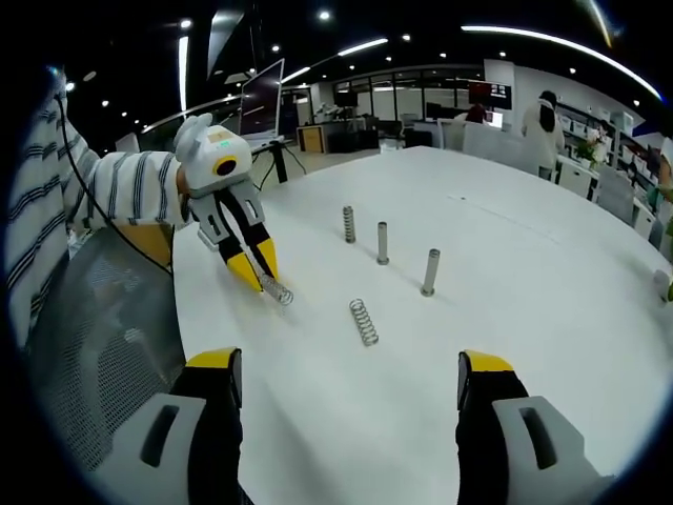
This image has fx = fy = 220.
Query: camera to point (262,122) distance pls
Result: 0.557 meters
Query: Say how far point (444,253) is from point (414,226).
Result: 0.085 meters
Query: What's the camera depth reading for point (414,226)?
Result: 0.373 meters
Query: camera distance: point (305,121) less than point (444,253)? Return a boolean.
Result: false
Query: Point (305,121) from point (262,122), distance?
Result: 5.678 meters
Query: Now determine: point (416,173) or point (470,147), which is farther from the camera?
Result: point (470,147)
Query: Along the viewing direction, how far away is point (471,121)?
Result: 1.544 meters
